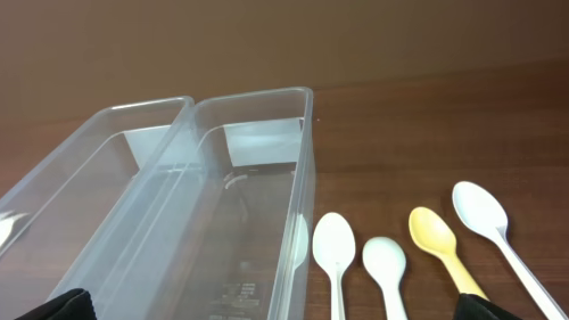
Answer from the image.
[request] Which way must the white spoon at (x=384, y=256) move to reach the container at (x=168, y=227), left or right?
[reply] left
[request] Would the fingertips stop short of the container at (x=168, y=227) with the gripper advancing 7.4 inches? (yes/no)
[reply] yes
